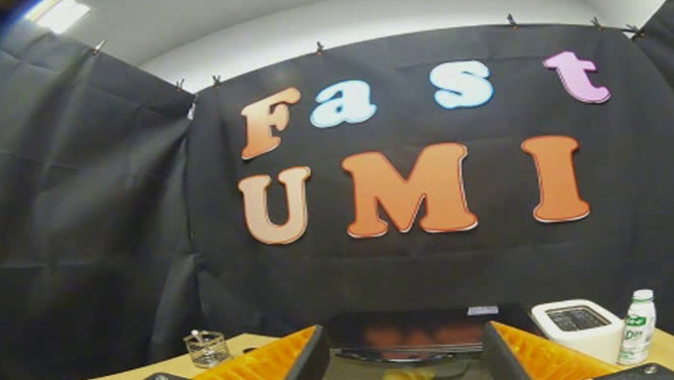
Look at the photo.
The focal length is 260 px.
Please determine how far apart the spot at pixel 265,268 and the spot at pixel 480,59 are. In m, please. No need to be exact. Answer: 1.37 m
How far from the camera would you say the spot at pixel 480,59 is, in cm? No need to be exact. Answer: 83 cm
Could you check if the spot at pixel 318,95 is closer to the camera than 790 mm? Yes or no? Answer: No
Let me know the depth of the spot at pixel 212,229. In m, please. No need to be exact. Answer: 1.12 m
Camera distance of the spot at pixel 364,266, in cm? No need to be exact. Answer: 92 cm
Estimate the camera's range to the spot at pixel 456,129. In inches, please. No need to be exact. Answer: 34 in
